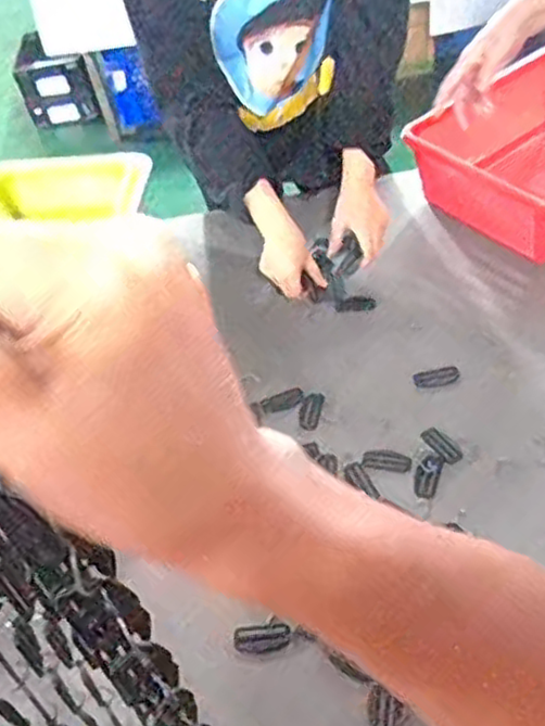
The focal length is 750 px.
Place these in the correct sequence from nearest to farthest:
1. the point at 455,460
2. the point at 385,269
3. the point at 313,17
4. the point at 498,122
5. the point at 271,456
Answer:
the point at 271,456 → the point at 455,460 → the point at 313,17 → the point at 385,269 → the point at 498,122

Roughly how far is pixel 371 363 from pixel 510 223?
1.036 feet

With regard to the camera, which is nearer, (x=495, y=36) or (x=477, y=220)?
(x=495, y=36)

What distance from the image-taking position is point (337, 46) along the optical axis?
1081 mm

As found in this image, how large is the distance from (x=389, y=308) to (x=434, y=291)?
0.073 m

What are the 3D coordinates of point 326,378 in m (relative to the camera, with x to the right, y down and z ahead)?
(0.074, 0.022, 1.021)

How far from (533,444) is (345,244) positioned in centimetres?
45.5

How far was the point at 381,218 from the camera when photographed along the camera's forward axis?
46.26 inches

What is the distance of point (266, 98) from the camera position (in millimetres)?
1120

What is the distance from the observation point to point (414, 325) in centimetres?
113.4

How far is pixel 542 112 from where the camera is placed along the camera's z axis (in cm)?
134.2

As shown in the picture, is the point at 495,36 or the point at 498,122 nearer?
the point at 495,36

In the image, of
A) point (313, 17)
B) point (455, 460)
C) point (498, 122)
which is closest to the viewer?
point (455, 460)

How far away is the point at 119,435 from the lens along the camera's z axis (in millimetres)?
164

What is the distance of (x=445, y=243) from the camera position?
124.0 centimetres

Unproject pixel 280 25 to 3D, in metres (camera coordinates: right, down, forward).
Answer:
(0.013, -0.454, 1.046)

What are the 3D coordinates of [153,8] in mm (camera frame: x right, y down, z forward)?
(-157, -474, 1049)

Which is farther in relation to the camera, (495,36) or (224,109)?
(224,109)

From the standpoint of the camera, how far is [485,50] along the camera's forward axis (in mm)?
1010

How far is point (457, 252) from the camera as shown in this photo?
1205 millimetres

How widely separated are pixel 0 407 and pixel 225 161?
1.080m

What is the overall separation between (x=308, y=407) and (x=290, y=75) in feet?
1.572

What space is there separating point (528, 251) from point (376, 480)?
46.4cm
